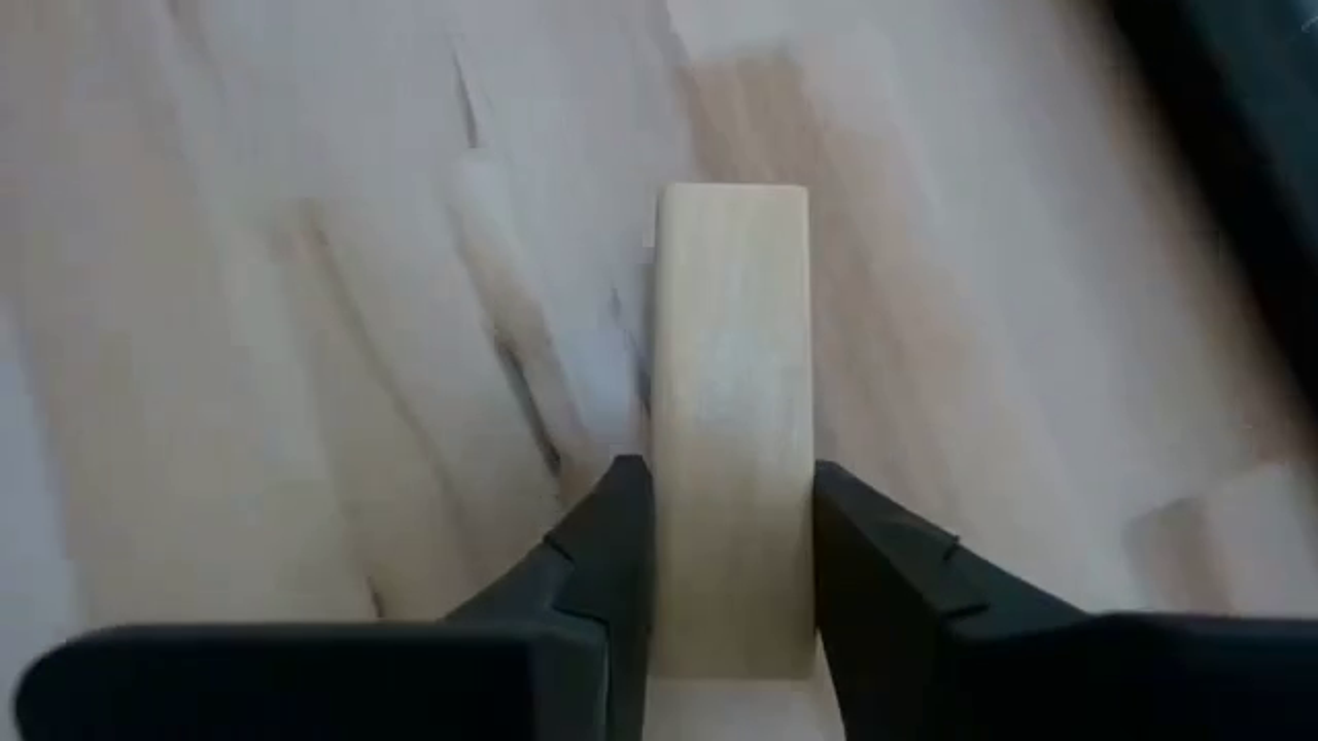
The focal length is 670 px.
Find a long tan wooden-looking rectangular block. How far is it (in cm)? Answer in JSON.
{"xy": [734, 414], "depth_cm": 10.1}
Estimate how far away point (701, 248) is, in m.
0.106
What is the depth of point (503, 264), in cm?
13.3
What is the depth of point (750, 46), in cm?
14.8
